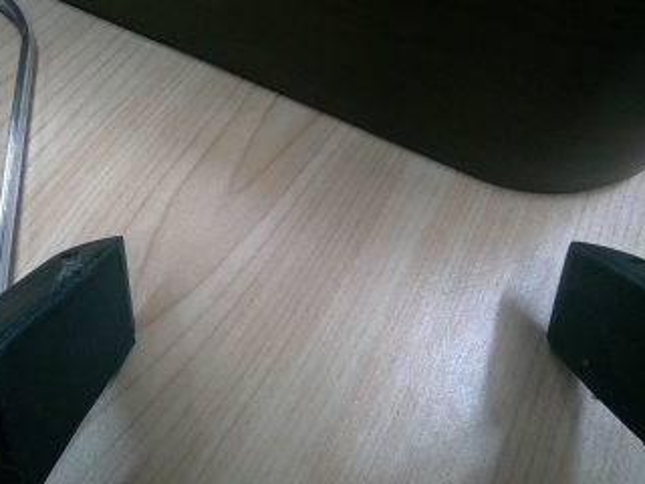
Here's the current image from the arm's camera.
Input: Can you tell how much farther the camera is from point (553, 196) than from point (603, 446) in metres? Tell me briefly.
Output: That's about 0.025 m.
Input: Can you tell how much farther the camera is from point (335, 202) than from point (107, 436) in metres? Tell me briefly.
Output: That's about 0.025 m.
Input: Can you tell how much farther the camera is from point (29, 33) than from point (573, 462) in metres? Tell me briefly.
Output: That's about 0.042 m.
Input: What depth would a depth sensor at the camera report for point (371, 188) in metres? Tell me briefly.
Output: It's roughly 0.112 m from the lens.
